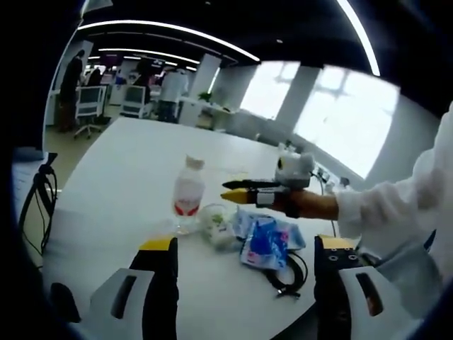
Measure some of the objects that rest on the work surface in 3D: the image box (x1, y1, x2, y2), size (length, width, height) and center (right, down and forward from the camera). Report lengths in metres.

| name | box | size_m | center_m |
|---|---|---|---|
| blue plastic packet | [240, 217, 288, 270] | [0.139, 0.104, 0.043] | [0.094, 0.178, 0.322] |

